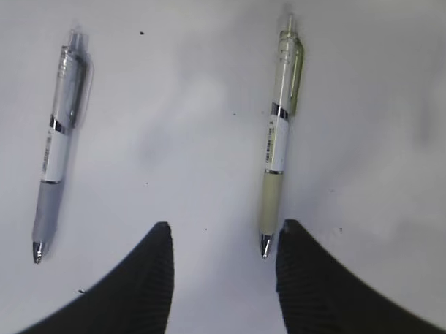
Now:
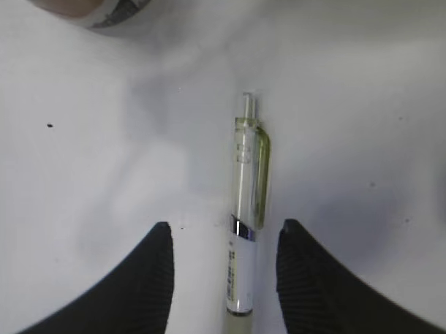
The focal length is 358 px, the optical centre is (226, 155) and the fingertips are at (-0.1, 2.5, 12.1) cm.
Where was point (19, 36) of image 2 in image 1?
out of view
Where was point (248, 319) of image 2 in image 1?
[280, 177]
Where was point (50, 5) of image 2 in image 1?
out of view
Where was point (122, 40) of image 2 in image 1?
out of view
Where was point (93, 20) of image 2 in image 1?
out of view
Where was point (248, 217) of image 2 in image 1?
[285, 104]
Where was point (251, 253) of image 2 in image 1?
[285, 131]
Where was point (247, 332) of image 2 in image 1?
[278, 187]
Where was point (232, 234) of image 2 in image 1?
[272, 115]
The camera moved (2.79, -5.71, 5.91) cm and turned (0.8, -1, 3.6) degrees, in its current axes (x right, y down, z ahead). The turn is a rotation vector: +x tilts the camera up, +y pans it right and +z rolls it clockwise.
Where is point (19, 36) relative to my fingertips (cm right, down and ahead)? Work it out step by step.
Same point in image 1: out of view, so can't triangulate
Estimated depth ≈ 16.6 cm
Right of the camera = (x − centre x) × depth / focal length = (19 − 226) × 16.6 / 358 = -9.6 cm
Down from the camera = (y − centre y) × depth / focal length = (36 − 155) × 16.6 / 358 = -5.5 cm
Offset = (right, down, depth) − fingertips = (-9.6, -5.5, 16.6) − (-0.1, 2.5, 12.1) = (-9.5, -8.0, 4.5) cm
If I closed now, would that point be between the fingertips? no
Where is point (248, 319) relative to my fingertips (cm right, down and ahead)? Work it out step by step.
Same point in image 1: (280, 177)
Lens distortion: small
Without the rotation = (280, 177) rotated by (-0.8, 1, -3.6) degrees = (288, 178)
Disparity in y = 178 − 319 = -141 px
Pixels from centre = 178 − 155 = 23 px
Depth = (focal length × move down − pixels from centre × move ahead) / disparity = (358 × (-5.71) − 23 × 5.91) / (-141) = (-2044.18 − 135.93) / (-141) = -2180.11 / (-141) = 15.5 cm
Right of the camera = (x − centre x) × depth / focal length = (248 − 226) × 15.5 / 358 = 1.0 cm
Down from the camera = (y − centre y) × depth / focal length = (319 − 155) × 15.5 / 358 = 7.1 cm
Offset = (right, down, depth) − fingertips = (1.0, 7.1, 15.5) − (-0.1, 2.5, 12.1) = (1.1, 4.6, 3.4) cm
If I closed now, would that point be between the fingertips? no
